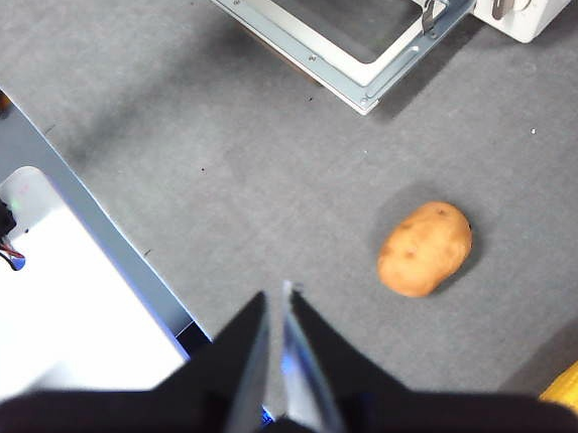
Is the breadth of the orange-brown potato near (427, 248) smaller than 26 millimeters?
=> no
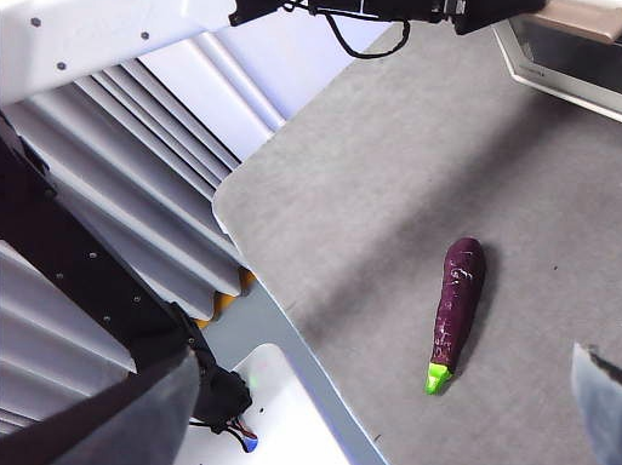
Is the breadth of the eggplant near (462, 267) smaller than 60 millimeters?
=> yes
